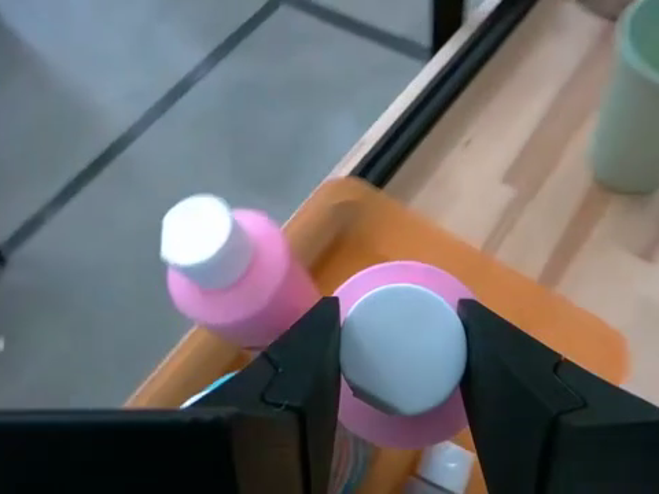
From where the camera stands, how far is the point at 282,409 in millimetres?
60

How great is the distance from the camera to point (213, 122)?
63.24 inches

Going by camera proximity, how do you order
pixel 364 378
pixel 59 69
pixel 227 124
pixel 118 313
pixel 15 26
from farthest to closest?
pixel 15 26, pixel 59 69, pixel 227 124, pixel 118 313, pixel 364 378

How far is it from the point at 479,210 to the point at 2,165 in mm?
1965

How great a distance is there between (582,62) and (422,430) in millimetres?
368

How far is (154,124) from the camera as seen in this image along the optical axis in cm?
166.5

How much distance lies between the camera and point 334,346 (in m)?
0.087

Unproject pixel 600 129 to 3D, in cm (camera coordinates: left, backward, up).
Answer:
(-17.7, -27.8, 7.7)

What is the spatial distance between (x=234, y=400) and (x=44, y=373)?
1.503 m

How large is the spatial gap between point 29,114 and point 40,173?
1.120ft

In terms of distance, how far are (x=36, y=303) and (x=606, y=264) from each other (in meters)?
1.573

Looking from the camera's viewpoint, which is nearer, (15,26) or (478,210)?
(478,210)

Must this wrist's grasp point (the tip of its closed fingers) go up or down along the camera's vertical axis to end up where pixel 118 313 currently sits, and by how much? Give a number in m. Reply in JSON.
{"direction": "down", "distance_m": 0.175}

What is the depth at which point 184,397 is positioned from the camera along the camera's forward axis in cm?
26.5

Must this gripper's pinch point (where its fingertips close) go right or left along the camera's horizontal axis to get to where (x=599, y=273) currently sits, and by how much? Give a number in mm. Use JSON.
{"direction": "right", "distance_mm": 156}

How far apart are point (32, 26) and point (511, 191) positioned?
100.23 inches

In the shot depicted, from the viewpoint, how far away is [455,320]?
0.306 ft

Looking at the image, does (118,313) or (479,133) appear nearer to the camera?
(479,133)

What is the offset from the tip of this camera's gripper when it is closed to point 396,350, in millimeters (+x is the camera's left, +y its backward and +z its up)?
(3, 16, -2)

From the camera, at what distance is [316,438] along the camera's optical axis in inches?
2.90

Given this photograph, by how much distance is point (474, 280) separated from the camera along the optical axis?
0.254 m

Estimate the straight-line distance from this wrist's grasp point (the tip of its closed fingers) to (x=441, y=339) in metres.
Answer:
0.017

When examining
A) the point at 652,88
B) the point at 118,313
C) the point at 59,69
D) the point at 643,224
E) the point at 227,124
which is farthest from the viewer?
the point at 59,69

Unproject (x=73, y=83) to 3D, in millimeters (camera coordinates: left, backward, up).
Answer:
(1041, -1877, 669)

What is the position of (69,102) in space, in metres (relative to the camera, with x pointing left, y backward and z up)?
(1.028, -1.826, 0.574)

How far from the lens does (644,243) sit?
27.6 cm
